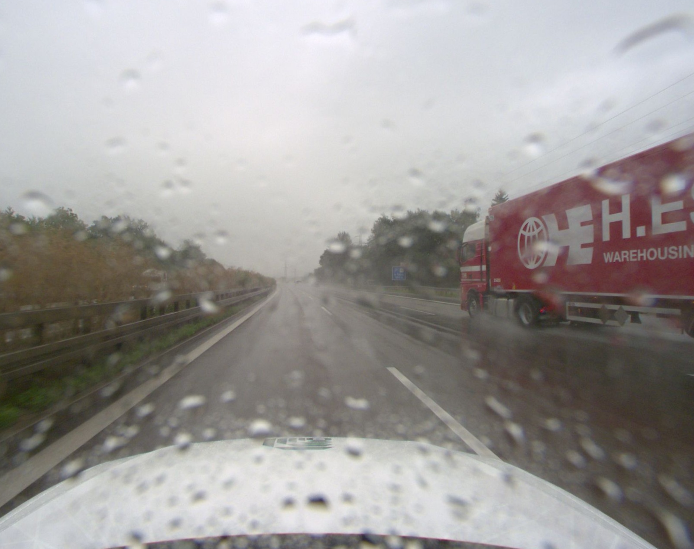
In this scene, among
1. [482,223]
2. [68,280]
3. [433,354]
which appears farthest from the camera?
[482,223]

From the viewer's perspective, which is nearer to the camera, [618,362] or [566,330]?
[618,362]

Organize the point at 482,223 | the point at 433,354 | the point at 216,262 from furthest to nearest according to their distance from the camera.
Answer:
the point at 216,262
the point at 482,223
the point at 433,354

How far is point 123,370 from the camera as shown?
6.35m

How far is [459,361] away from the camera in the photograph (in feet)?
25.9

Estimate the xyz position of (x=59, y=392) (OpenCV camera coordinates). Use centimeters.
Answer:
(-347, 140, 461)

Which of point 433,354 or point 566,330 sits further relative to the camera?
point 566,330

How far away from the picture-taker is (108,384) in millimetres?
5611

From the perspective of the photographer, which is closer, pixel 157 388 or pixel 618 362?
pixel 157 388

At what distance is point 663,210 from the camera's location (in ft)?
29.1

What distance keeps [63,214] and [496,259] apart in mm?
81078

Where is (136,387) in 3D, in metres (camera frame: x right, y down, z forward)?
(-3.09, 1.64, 5.76)

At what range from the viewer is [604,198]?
10.4 m

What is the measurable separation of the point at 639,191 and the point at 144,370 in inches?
400

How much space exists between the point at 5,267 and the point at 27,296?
63 centimetres

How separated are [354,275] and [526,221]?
51510 millimetres

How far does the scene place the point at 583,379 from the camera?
1111cm

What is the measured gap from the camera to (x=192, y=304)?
16128mm

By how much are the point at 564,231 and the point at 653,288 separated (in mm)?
2941

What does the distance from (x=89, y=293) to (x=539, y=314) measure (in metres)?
11.4

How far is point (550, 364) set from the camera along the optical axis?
1204 cm

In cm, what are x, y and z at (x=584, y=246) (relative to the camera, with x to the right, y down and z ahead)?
(561, -66, 1103)

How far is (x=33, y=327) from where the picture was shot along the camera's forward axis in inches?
197
